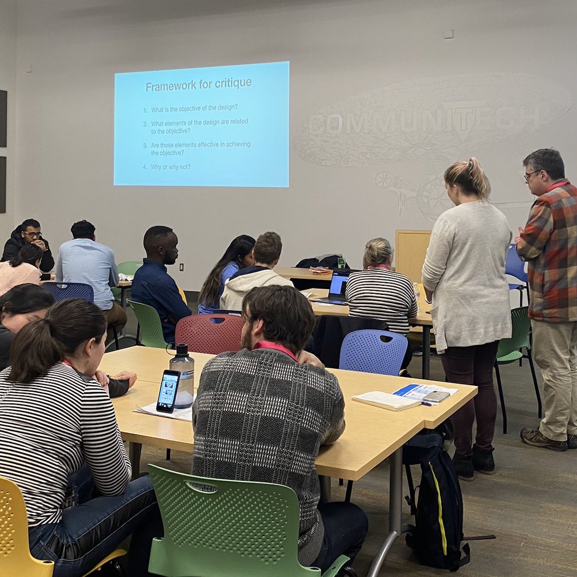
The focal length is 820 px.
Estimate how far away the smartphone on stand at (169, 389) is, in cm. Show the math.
Opposite edges: (172, 370), (164, 412)
Actual size ≈ 14.9 cm
Apparent size = √((172 - 164)² + (412 - 370)²) = 43 px
Distance from the camera = focal length × actual size / apparent size = 820 × 14.9 / 43 = 284.1 cm
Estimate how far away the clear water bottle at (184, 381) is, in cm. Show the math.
Opposite edges: (181, 343), (182, 409)
Actual size ≈ 22.8 cm
Apparent size = √((182 - 181)² + (409 - 343)²) = 66 px
Distance from the camera = focal length × actual size / apparent size = 820 × 22.8 / 66 = 283.3 cm
